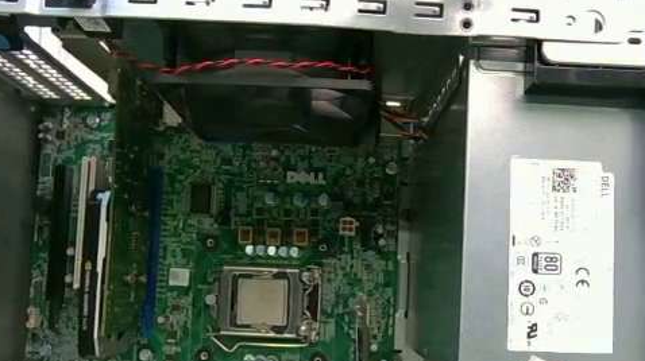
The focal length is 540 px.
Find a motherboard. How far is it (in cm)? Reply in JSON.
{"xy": [213, 288], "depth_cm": 35.2}
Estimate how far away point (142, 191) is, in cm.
32.6
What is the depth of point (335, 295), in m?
0.35
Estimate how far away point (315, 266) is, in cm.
35.3
